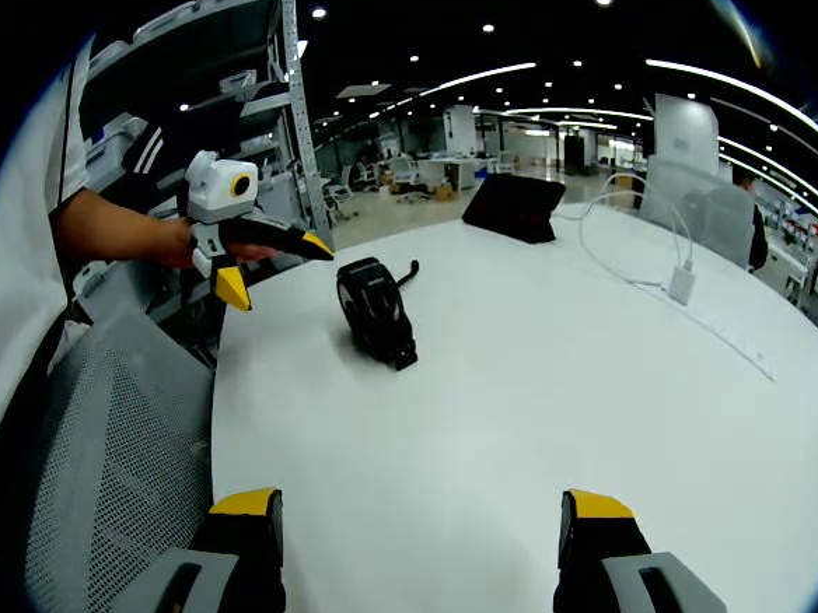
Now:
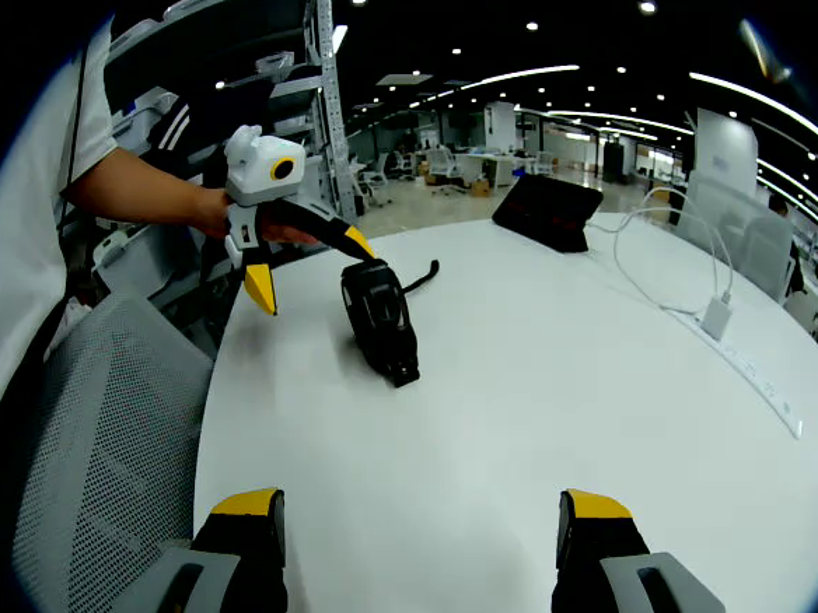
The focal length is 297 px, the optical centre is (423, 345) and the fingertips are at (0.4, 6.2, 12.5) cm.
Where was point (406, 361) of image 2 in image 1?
[404, 346]
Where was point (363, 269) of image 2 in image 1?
[357, 267]
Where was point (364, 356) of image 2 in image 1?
[361, 347]
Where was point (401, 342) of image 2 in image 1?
[397, 330]
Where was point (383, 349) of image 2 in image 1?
[382, 336]
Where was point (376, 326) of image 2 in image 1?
[375, 316]
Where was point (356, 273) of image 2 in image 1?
[351, 271]
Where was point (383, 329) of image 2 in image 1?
[380, 319]
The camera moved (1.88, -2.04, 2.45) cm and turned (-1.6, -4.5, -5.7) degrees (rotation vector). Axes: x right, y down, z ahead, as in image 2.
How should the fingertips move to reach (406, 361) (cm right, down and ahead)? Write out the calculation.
In image 1: (404, 346)
Lens distortion: small
Corrected for the turn = (404, 346) rotated by (1.6, 4.5, 5.7) degrees = (428, 337)
Shift in y = 337 - 361 = -24 px
Pixels from centre = 337 - 345 = -8 px
Depth = (focal length · move down - pixels from centre · move ahead) / shift = (297 · (-2.04) - (-8) · 2.45) / (-24) = (-605.88 - (-19.6)) / (-24) = -586.28 / (-24) = 24.4 cm
Right of the camera = (x - centre x) · depth / focal length = (406 - 423) · 24.4 / 297 = -1.4 cm
Down from the camera = (y - centre y) · depth / focal length = (361 - 345) · 24.4 / 297 = 1.3 cm
Offset = (right, down, depth) - fingertips = (-1.4, 1.3, 24.4) - (0.4, 6.2, 12.5) = (-1.8, -4.9, 11.9) cm
If I closed now, would that point be between the fingertips? no
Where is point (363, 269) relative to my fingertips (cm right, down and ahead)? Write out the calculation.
In image 1: (357, 267)
Lens distortion: small
Corrected for the turn = (357, 267) rotated by (1.6, 4.5, 5.7) degrees = (389, 254)
Shift in x = 389 - 363 = 26 px
Pixels from centre = 389 - 423 = -34 px
Depth = (focal length · move right - pixels from centre · move ahead) / shift = (297 · 1.88 - (-34) · 2.45) / 26 = (558.36 - (-83.3)) / 26 = 641.66 / 26 = 24.7 cm
Right of the camera ≈ -5.2 cm
Down from the camera ≈ -6.6 cm
Offset = (right, down, depth) - fingertips = (-5.2, -6.6, 24.7) - (0.4, 6.2, 12.5) = (-5.6, -12.8, 12.2) cm
If I closed now, would that point be between the fingertips? no
